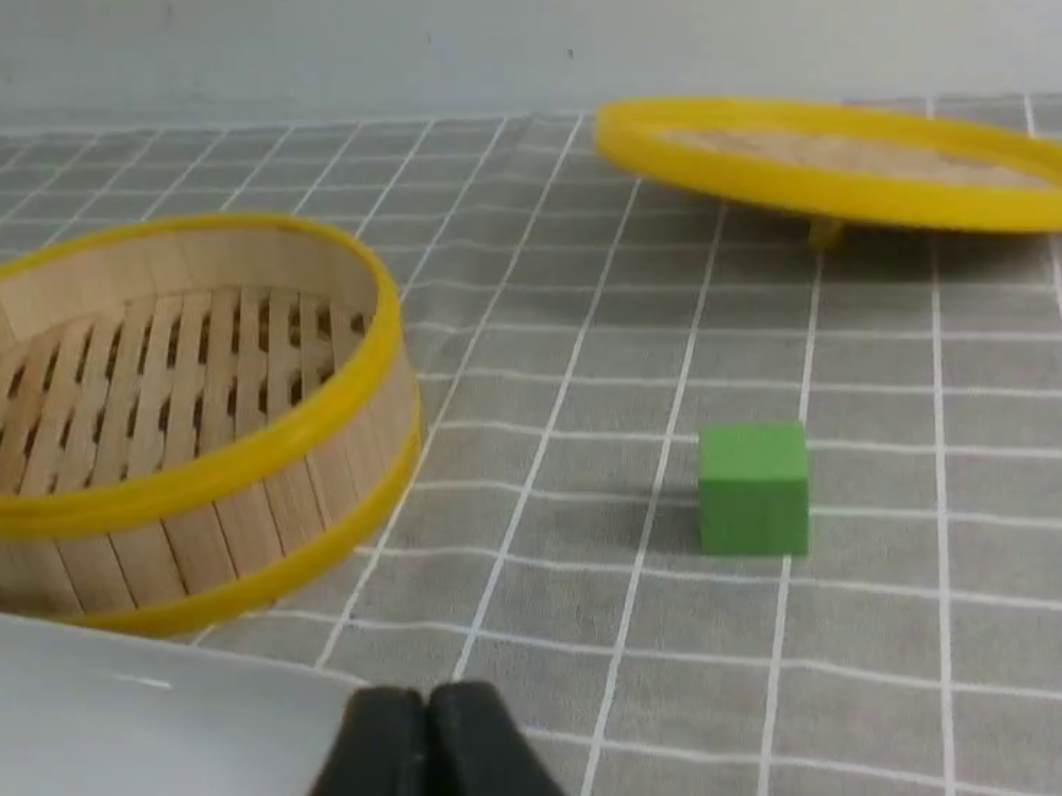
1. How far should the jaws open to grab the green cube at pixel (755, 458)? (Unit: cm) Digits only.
3.5
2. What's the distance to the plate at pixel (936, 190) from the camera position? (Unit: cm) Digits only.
53.4
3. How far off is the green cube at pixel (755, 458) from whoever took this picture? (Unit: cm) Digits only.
45.0
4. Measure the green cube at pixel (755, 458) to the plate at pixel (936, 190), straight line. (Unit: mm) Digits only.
168
